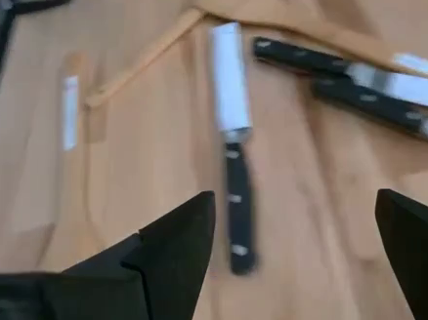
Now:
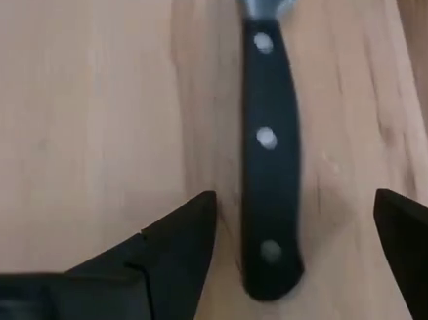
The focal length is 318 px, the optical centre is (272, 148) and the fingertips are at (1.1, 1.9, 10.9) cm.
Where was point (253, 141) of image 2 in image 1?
[231, 203]
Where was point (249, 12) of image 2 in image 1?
[226, 139]
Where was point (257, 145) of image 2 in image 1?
[233, 204]
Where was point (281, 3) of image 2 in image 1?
[242, 134]
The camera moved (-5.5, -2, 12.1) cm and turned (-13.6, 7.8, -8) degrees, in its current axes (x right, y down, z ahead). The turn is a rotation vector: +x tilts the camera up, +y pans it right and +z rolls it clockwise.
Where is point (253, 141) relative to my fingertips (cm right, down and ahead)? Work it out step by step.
Same point in image 1: (231, 203)
Lens distortion: small
Without the rotation = (231, 203) rotated by (13.6, -7.8, 8) degrees = (184, 118)
Parallax in x = 184 - 253 = -69 px
Pixels from centre = 184 - 272 = -88 px
Depth = (focal length * move right - pixels from centre * move ahead) / parallax = (318 * (-5.5) - (-88) * 12.1) / (-69) = (-1749 - (-1064.8)) / (-69) = -684.2 / (-69) = 9.9 cm
Right of the camera = (x - centre x) * depth / focal length = (253 - 272) * 9.9 / 318 = -0.6 cm
Down from the camera = (y - centre y) * depth / focal length = (141 - 148) * 9.9 / 318 = -0.2 cm
From the fingertips = (right, down, depth) - fingertips = (-0.6, -0.2, 9.9) - (1.1, 1.9, 10.9) = (-1.7, -2.1, -1.0) cm
Between the fingers? no
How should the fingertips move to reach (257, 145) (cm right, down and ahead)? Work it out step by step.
Same point in image 1: (233, 204)
Lens distortion: small
Without the rotation = (233, 204) rotated by (13.6, -7.8, 8) degrees = (186, 119)
Parallax in x = 186 - 257 = -71 px
Pixels from centre = 186 - 272 = -86 px
Depth = (focal length * move right - pixels from centre * move ahead) / parallax = (318 * (-5.5) - (-86) * 12.1) / (-71) = (-1749 - (-1040.6)) / (-71) = -708.4 / (-71) = 10.0 cm
Right of the camera = (x - centre x) * depth / focal length = (257 - 272) * 10.0 / 318 = -0.5 cm
Down from the camera = (y - centre y) * depth / focal length = (145 - 148) * 10.0 / 318 = -0.1 cm
From the fingertips = (right, down, depth) - fingertips = (-0.5, -0.1, 10.0) - (1.1, 1.9, 10.9) = (-1.6, -2.0, -0.9) cm
Between the fingers? no
